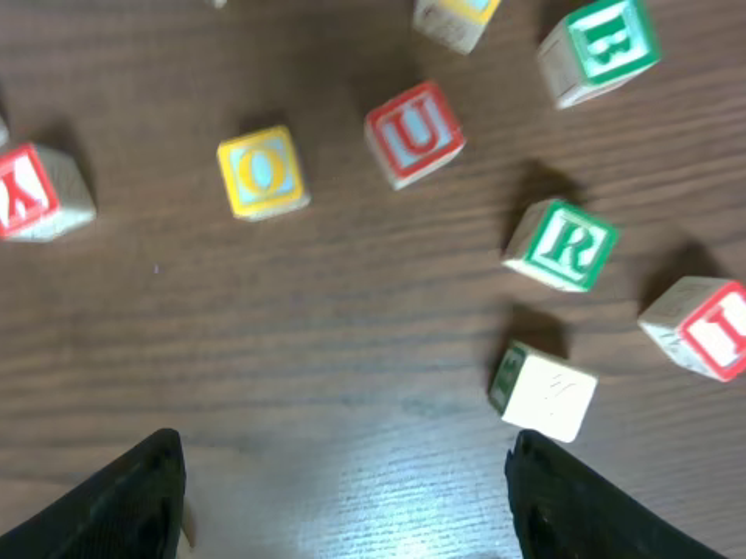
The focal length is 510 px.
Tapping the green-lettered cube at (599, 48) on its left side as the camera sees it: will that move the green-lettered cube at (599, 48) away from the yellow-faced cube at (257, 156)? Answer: yes
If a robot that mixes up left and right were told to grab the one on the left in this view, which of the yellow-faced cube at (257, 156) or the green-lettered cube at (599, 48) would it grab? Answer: the green-lettered cube
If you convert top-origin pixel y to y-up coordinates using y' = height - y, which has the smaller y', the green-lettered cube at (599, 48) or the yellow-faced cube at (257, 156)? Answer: the yellow-faced cube
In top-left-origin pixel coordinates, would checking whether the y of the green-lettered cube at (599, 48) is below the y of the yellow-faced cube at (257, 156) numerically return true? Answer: yes
